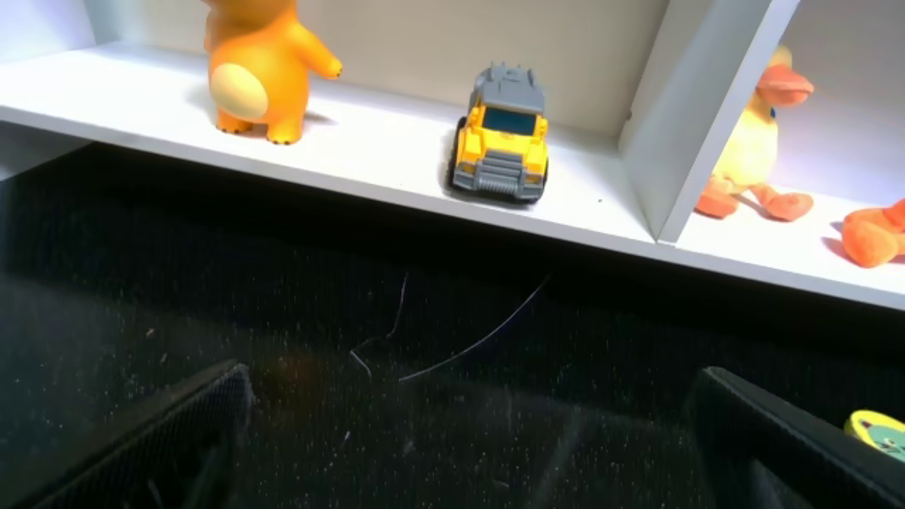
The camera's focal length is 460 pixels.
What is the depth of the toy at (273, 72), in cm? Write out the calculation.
True span: about 8.4 cm
Opposite edges: (209, 72), (341, 72)
Apparent span = 341 - 209 = 132 px
Distance from the camera = focal length * true span / apparent span = 460 * 8.4 / 132 = 29.3 cm
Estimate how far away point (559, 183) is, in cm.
33.8
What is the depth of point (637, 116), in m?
0.38
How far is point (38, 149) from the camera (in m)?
0.42
